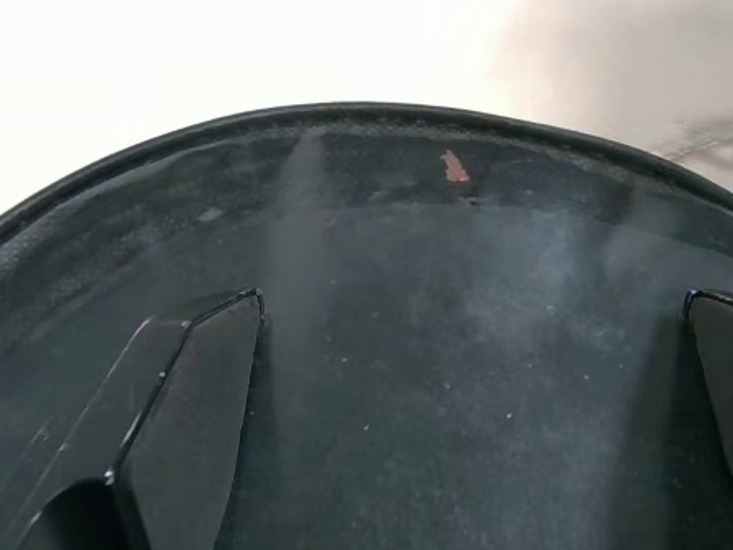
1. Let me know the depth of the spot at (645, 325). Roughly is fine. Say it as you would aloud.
four inches
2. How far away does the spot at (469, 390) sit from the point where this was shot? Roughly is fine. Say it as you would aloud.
four inches
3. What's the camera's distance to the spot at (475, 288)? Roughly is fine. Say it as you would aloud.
four inches
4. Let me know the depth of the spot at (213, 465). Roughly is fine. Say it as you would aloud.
three inches
